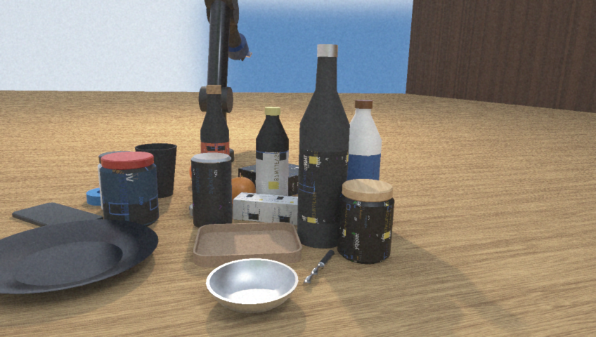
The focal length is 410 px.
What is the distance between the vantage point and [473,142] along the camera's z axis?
1.671 metres

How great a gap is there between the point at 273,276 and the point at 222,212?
7.99 inches

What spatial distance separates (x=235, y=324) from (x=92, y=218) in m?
0.403

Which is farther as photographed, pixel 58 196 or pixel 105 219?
pixel 58 196

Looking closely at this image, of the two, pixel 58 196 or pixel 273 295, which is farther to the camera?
pixel 58 196

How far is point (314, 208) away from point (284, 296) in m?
0.195

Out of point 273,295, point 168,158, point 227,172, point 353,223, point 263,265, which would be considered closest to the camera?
point 273,295

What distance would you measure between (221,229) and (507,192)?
0.680m

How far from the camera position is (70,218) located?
0.702 meters

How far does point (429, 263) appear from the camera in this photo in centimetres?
58.4

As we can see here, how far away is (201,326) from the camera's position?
1.405 ft

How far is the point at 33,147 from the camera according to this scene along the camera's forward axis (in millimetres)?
1344

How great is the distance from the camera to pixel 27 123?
1893mm

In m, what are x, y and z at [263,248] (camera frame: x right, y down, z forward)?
(-0.052, 0.120, 0.615)

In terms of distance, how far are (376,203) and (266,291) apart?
7.30 inches

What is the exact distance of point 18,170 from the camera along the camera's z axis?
1051 mm

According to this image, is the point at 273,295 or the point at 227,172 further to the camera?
the point at 227,172

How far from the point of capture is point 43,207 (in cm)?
75.4

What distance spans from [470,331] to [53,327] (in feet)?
1.422

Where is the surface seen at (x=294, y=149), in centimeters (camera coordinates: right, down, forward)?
(-1.1, -6.4, 141.5)

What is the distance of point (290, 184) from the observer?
34.59 inches

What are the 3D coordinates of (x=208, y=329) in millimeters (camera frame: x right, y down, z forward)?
(-93, 167, 424)

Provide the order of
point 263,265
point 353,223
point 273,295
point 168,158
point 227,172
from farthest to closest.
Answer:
point 168,158 → point 227,172 → point 353,223 → point 263,265 → point 273,295
